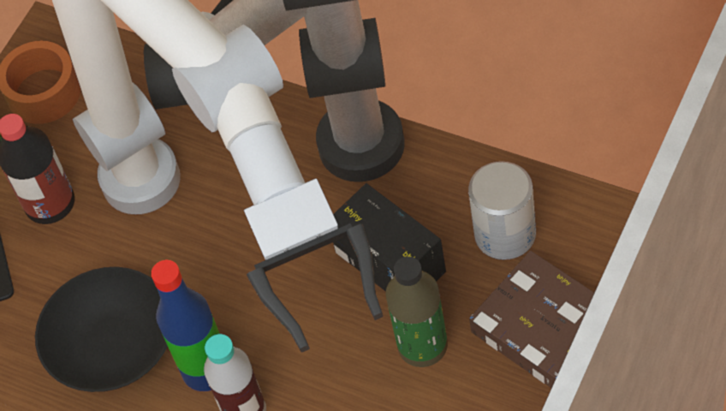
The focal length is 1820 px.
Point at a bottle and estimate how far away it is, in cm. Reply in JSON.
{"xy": [184, 324], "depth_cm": 201.5}
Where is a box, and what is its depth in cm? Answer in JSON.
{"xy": [388, 236], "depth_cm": 213.2}
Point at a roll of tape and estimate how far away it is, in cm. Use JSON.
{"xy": [30, 64], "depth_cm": 240.8}
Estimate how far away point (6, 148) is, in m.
2.18
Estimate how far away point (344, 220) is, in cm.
215.1
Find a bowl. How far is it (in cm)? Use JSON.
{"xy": [101, 330], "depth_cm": 219.8}
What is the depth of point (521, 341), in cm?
208.5
